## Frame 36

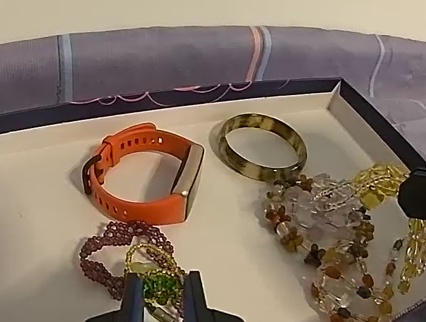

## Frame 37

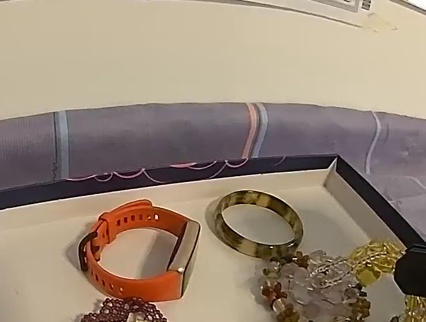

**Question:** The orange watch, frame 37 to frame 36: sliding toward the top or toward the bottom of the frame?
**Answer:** toward the top

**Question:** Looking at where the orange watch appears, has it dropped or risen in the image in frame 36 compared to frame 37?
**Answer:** risen

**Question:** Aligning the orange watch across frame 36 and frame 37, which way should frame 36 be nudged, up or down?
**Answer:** down

